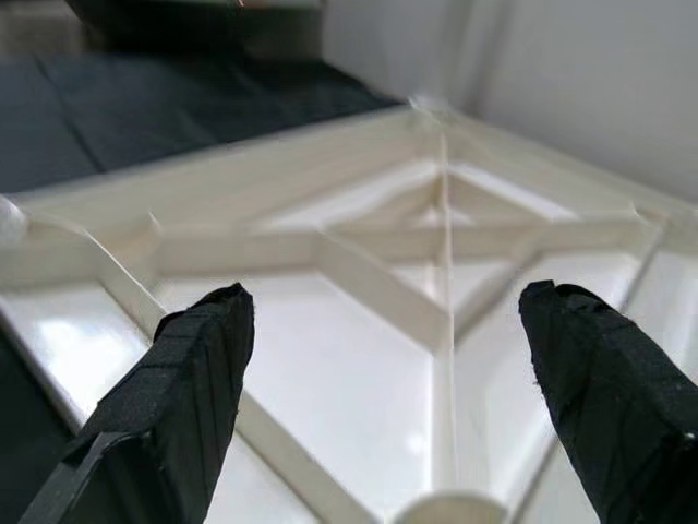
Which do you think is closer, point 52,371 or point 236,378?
point 236,378

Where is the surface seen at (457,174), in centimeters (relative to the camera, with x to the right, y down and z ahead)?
(11.0, -8.4, 44.9)

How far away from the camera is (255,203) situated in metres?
0.346

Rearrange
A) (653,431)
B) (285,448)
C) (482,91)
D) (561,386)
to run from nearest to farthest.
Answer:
(653,431)
(561,386)
(285,448)
(482,91)

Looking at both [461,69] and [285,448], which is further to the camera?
[461,69]

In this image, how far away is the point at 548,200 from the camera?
443 millimetres

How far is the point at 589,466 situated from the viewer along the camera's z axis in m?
0.077

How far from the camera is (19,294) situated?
23.2 centimetres

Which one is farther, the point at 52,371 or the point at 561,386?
the point at 52,371

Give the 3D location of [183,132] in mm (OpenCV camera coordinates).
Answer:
(-172, -130, 461)

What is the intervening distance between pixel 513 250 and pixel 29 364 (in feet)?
1.017

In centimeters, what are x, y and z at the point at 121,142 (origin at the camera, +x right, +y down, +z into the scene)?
(-21.9, -11.0, 42.6)

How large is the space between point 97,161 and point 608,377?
423mm

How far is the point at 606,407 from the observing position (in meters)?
0.071

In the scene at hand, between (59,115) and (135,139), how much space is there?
98 millimetres

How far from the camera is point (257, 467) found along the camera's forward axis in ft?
0.563

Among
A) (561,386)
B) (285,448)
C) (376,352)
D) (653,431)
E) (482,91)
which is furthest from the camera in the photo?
(482,91)

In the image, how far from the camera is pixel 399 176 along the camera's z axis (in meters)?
0.436

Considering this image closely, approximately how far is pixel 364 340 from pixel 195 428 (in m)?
0.181

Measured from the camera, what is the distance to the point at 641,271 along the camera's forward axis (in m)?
0.353

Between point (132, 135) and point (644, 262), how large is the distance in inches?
18.96

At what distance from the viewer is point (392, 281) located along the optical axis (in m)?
0.264
